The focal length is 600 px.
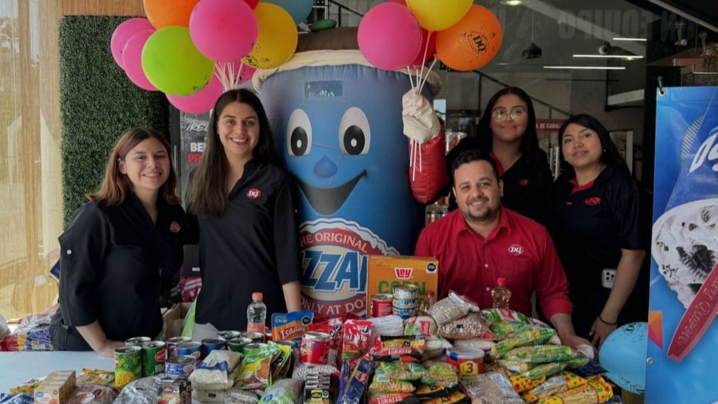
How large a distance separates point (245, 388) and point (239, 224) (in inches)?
39.0

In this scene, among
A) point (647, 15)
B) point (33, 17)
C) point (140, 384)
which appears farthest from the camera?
point (647, 15)

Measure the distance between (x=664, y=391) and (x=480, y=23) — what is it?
5.09 feet

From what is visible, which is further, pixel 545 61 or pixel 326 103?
pixel 545 61

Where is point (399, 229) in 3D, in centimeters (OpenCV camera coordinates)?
(19, 12, 273)

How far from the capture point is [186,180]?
15.8 ft

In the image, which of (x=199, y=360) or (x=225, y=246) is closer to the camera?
(x=199, y=360)

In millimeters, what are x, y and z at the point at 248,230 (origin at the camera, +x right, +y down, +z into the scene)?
(-471, 122, 2539)

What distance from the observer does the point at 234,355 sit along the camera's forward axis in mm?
1731

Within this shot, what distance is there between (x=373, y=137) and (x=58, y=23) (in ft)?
12.1

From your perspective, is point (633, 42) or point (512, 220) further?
point (633, 42)

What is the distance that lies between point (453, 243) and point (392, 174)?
41cm

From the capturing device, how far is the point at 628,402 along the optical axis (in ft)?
8.76

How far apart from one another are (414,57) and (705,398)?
1595 mm

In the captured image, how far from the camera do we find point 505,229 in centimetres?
258

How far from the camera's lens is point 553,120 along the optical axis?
27.9ft

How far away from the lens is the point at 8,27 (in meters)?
5.03

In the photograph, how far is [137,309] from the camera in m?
2.44

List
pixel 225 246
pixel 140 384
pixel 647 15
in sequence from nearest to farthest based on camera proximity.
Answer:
pixel 140 384, pixel 225 246, pixel 647 15

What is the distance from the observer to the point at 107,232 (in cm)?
234

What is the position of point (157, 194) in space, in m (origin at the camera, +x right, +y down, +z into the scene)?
(-0.89, -0.03, 2.63)

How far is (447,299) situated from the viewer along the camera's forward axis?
199 centimetres

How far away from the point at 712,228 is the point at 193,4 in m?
2.10
